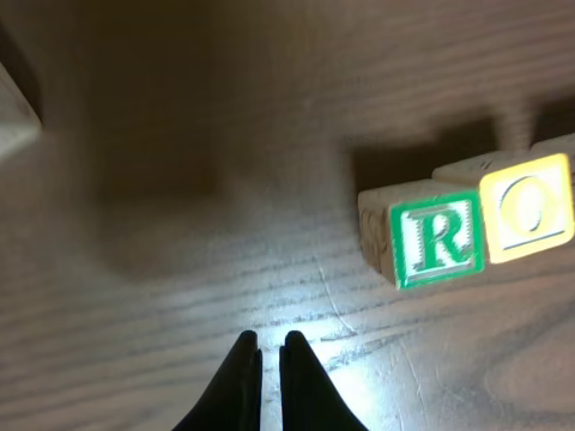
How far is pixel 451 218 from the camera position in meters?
0.123

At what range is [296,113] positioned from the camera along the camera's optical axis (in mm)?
139

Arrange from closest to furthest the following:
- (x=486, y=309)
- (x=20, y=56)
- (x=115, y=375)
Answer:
(x=20, y=56) < (x=115, y=375) < (x=486, y=309)

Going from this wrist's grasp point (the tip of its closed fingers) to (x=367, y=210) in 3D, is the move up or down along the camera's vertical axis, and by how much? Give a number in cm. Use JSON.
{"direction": "up", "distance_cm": 3.6}

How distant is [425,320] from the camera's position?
16.3cm

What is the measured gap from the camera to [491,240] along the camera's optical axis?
127 millimetres

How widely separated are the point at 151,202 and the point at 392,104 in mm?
94

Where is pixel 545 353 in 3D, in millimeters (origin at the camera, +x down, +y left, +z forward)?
(61, -113, 175)

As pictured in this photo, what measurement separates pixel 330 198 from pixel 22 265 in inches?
4.49

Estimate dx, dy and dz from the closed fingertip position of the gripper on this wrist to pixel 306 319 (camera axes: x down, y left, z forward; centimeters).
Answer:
(0.7, -1.3, 5.9)

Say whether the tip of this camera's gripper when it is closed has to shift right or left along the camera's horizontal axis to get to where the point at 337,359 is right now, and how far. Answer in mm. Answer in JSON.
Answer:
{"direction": "right", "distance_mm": 26}

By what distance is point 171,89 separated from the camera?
0.131 meters

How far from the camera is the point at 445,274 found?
12.7 centimetres

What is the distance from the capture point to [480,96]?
0.149 meters

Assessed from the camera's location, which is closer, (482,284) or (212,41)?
(212,41)

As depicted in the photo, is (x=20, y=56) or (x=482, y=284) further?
(x=482, y=284)

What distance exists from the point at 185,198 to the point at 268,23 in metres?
0.067

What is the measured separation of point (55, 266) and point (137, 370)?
0.164 feet

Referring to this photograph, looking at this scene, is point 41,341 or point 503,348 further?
point 503,348

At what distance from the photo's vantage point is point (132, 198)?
0.136 meters

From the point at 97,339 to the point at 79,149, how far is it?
0.071m

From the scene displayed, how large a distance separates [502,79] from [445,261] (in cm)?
7.6

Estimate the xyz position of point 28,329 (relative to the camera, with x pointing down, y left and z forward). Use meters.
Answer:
(0.042, 0.096, 0.138)

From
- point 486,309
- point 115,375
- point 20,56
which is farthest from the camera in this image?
point 486,309

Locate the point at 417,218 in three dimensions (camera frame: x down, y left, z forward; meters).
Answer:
(0.001, -0.040, 0.121)

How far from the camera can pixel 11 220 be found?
13.0cm

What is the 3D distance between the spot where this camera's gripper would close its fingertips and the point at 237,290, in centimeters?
5.4
